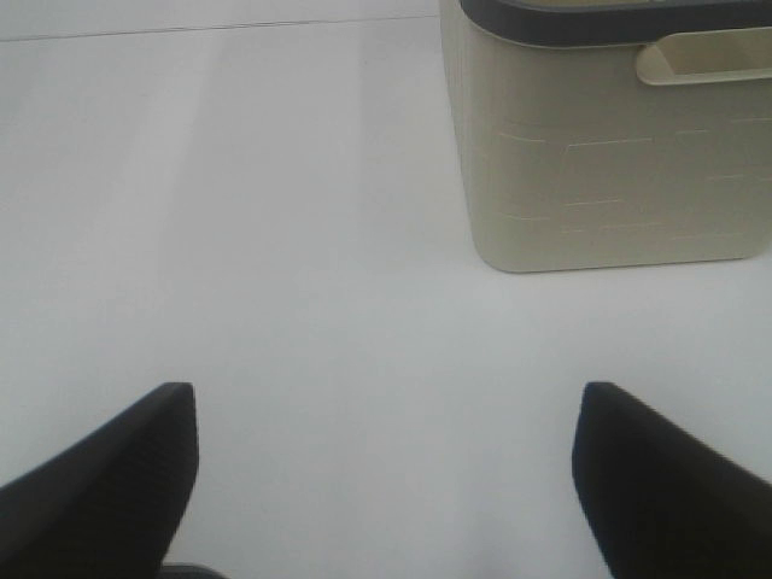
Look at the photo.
need to line the fingers up with the moulded handle located at (712,57), which way, left or right? Answer in a sentence.
To grasp the moulded handle located at (712,57), the jaws have to slide right.
Shift the hand to face the beige bin located at (603,158): how much over and up or down? Use cm. Answer in a sentence.
Centering the claw on the beige bin located at (603,158) means moving it 12.5 centimetres to the right and 0.9 centimetres up.
How far is the beige bin located at (603,158) beyond where the jaws currently end, along the gripper axis? Use cm. Answer in a sentence.
Moving straight along its axis, the tool tip reaches the level of the beige bin located at (603,158) after 23.2 centimetres.
